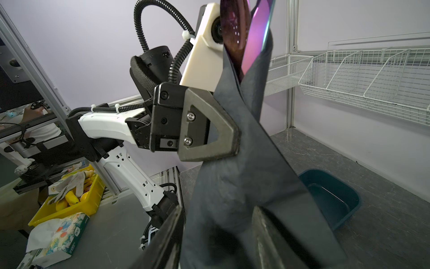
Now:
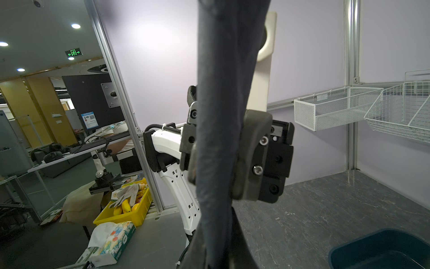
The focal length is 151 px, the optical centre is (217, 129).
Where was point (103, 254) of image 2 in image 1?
[50, 253]
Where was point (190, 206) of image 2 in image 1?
[145, 184]
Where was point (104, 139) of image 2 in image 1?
[16, 125]
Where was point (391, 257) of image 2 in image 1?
[309, 188]
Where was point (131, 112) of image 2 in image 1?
[50, 87]
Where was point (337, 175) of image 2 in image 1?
[278, 133]
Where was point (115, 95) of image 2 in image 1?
[17, 64]
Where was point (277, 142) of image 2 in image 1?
moved
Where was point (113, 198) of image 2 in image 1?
[51, 192]
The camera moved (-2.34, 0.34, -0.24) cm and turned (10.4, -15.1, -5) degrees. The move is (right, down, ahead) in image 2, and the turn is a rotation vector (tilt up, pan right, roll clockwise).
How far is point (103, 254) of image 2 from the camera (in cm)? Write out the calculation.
In image 1: (50, 253)
Lens distortion: small, but non-square pixels can throw off triangulation
Depth ≈ 55.2 cm
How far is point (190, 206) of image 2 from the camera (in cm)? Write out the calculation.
In image 1: (145, 184)
Lens distortion: small, but non-square pixels can throw off triangulation
Depth ≈ 43.5 cm
